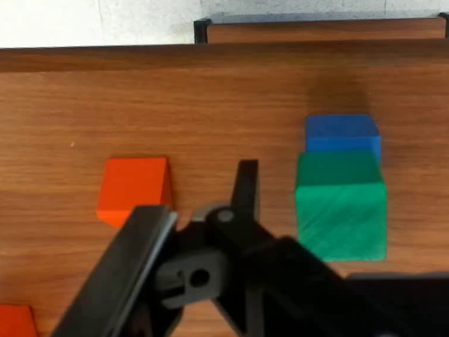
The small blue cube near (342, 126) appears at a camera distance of 18.2 cm.
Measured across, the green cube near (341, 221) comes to 3.1 cm.
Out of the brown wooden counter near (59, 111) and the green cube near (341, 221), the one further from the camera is the brown wooden counter.
